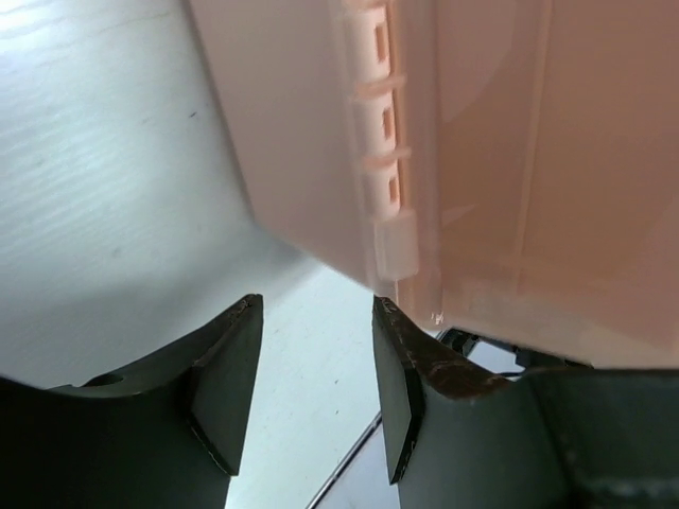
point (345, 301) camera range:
32.5 centimetres.
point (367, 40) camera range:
10.7 centimetres.
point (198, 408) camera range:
8.3 centimetres.
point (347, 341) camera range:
34.3 centimetres.
